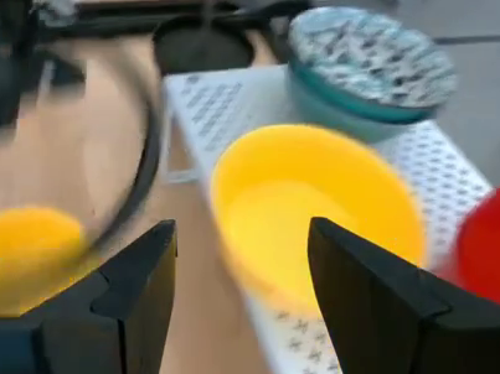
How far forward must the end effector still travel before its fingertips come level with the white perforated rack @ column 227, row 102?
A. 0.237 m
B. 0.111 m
A. 0.237 m
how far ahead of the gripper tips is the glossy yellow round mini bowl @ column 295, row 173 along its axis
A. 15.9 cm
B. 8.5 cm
A. 15.9 cm
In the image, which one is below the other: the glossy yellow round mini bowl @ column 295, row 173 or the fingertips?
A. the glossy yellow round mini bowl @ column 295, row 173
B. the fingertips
B. the fingertips
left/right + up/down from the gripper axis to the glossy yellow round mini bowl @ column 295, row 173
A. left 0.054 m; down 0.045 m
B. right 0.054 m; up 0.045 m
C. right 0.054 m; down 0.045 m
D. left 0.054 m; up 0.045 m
C. right 0.054 m; down 0.045 m
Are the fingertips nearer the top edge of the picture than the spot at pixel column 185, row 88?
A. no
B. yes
A. no
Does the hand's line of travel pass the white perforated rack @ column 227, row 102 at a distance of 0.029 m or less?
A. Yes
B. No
A. Yes
